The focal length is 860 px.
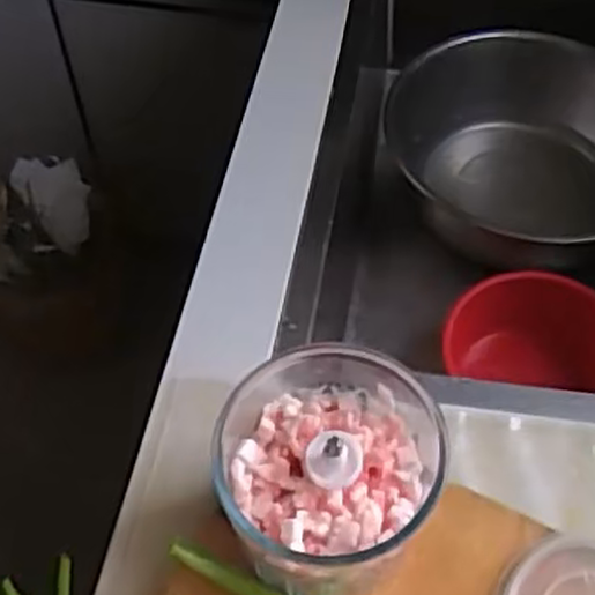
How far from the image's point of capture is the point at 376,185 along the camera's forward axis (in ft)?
3.353

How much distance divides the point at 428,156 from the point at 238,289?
0.421 metres

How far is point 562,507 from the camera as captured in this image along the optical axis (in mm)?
535

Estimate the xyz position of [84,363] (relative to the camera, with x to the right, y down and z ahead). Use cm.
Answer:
(-36.3, 11.0, 156.6)

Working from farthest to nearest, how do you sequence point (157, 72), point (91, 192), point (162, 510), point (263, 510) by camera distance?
1. point (91, 192)
2. point (157, 72)
3. point (162, 510)
4. point (263, 510)

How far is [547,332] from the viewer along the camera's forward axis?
2.575ft

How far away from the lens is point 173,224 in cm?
149.4

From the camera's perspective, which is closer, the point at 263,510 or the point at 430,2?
the point at 263,510

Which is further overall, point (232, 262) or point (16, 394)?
point (16, 394)

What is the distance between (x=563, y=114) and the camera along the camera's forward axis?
0.979 meters

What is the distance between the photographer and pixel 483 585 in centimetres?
50.5

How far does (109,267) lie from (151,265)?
0.072 meters

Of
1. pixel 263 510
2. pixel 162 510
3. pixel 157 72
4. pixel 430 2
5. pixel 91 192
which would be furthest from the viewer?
pixel 91 192

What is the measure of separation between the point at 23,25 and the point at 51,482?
702 mm

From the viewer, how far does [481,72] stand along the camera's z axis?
3.210ft

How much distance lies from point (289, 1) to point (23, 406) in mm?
837

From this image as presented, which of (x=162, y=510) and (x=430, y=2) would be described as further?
(x=430, y=2)

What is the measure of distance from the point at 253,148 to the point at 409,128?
31.4 cm

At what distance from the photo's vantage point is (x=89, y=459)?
146.7 cm

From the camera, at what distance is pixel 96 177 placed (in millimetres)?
1476

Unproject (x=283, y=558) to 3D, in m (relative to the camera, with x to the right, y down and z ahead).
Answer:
(-0.005, 0.120, 0.414)

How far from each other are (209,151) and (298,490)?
100.1 centimetres

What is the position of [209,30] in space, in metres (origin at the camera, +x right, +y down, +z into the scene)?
(-0.121, -0.372, 1.193)
